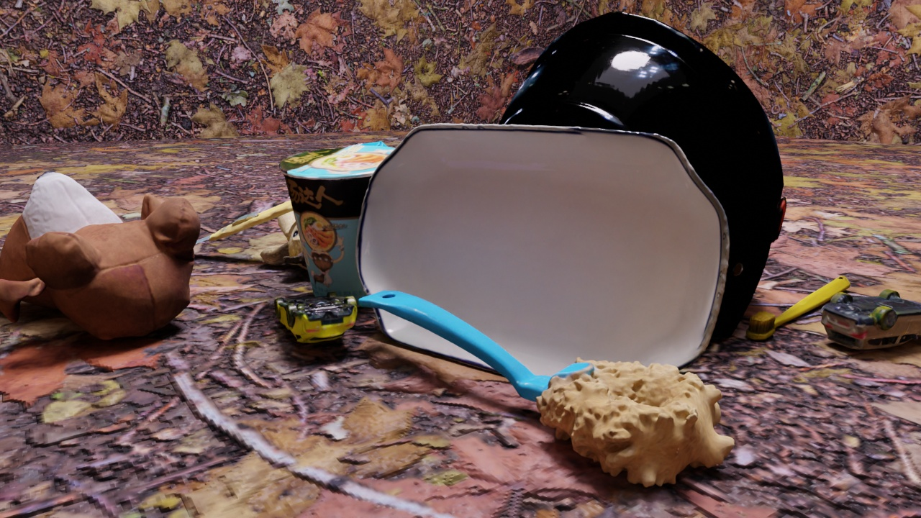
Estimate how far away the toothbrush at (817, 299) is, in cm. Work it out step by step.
Edges: (746, 335), (846, 277)
Actual span across the line of sight ≈ 9.6 cm
Span in pixels = √((846 − 746)² + (335 − 277)²) = 116 px
Focal length ≈ 660 px
Depth = focal length × actual span ÷ span in pixels = 660 × 9.6 ÷ 116 = 54.6 cm
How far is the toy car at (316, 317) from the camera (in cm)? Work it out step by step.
Edges: (276, 313), (357, 311)
Actual span across the line of sight ≈ 6.0 cm
Span in pixels = √((357 − 276)² + (313 − 311)²) = 81 px
Depth = focal length × actual span ÷ span in pixels = 660 × 6.0 ÷ 81 = 48.9 cm
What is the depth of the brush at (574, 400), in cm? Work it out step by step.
Edges: (357, 299), (721, 398)
Actual span across the line of sight ≈ 22.0 cm
Span in pixels = √((721 − 357)² + (398 − 299)²) = 377 px
Depth = focal length × actual span ÷ span in pixels = 660 × 22.0 ÷ 377 = 38.5 cm
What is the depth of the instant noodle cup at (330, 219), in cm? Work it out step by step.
Edges: (357, 144), (357, 297)
Actual span across the line of sight ≈ 13.1 cm
Span in pixels = 297 − 144 = 153 px
Depth = focal length × actual span ÷ span in pixels = 660 × 13.1 ÷ 153 = 56.5 cm
